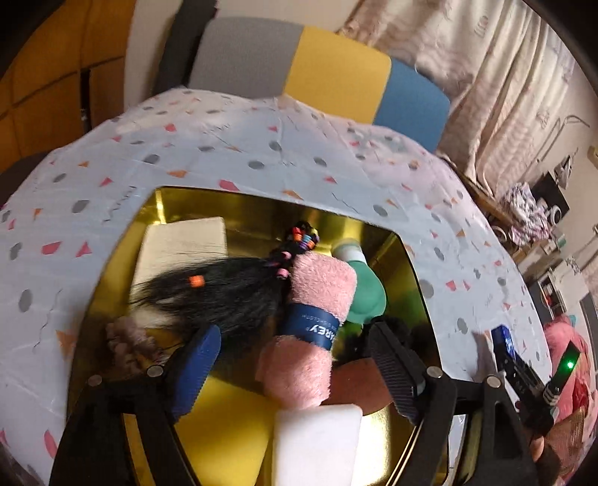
Looking at the pink rolled towel located at x=314, y=318 and the shiny gold metal tin located at x=407, y=269, the camera sits closer to the pink rolled towel.
From the viewpoint of this photo, the point at x=412, y=194 is 0.521 meters away.
The depth of the point at x=367, y=251 is 0.273 meters.
